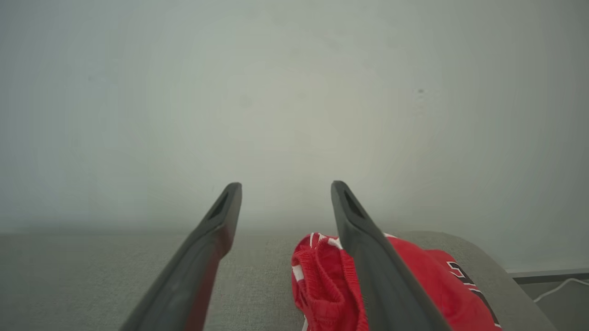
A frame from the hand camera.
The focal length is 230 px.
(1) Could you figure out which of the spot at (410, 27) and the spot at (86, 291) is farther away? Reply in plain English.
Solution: The spot at (410, 27).
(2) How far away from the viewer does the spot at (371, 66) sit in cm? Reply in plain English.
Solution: Its depth is about 36.1 centimetres.
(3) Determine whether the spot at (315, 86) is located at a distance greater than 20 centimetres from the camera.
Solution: Yes
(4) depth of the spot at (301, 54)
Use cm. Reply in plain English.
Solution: It's 34.7 centimetres away.
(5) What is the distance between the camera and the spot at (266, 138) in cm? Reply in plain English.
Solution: 41.4 centimetres from the camera.
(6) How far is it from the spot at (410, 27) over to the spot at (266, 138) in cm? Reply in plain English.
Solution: About 28.8 centimetres, straight-line.
